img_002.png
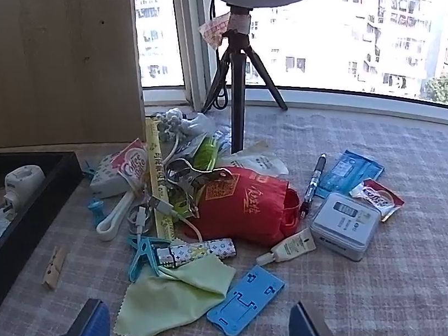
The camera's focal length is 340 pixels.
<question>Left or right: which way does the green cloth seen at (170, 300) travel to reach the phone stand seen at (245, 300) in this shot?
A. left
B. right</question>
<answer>B</answer>
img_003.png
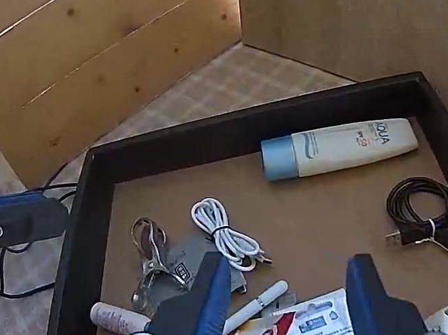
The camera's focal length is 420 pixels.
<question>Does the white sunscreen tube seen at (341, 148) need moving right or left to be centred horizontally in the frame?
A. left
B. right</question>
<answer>A</answer>
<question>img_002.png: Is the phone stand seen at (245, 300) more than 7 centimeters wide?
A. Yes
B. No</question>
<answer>B</answer>
